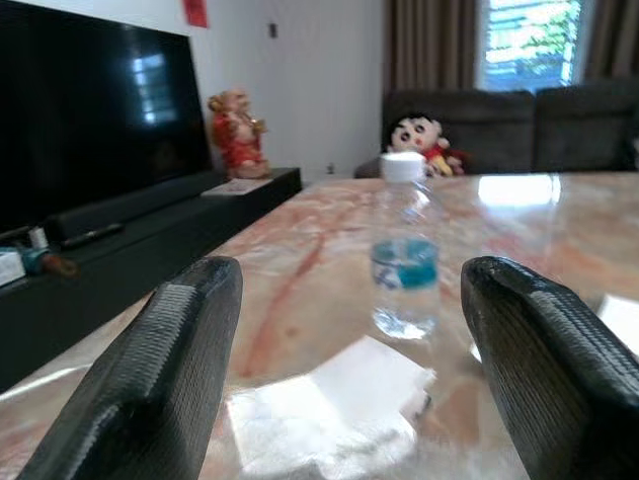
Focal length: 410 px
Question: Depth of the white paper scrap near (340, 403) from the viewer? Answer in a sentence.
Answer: The estimated depth of the white paper scrap near (340, 403) from the camera is 224 mm.

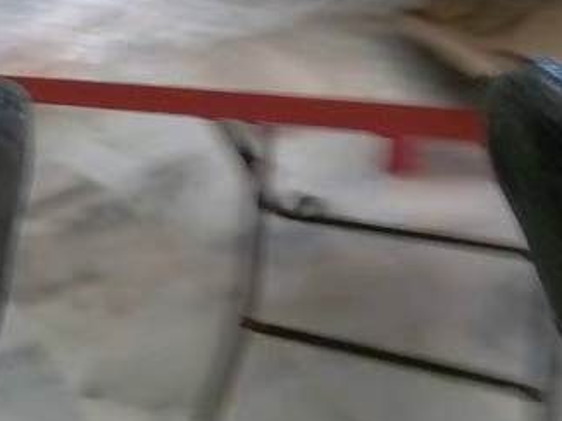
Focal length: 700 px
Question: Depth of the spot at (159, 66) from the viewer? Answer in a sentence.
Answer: The estimated depth of the spot at (159, 66) from the camera is 339 mm.

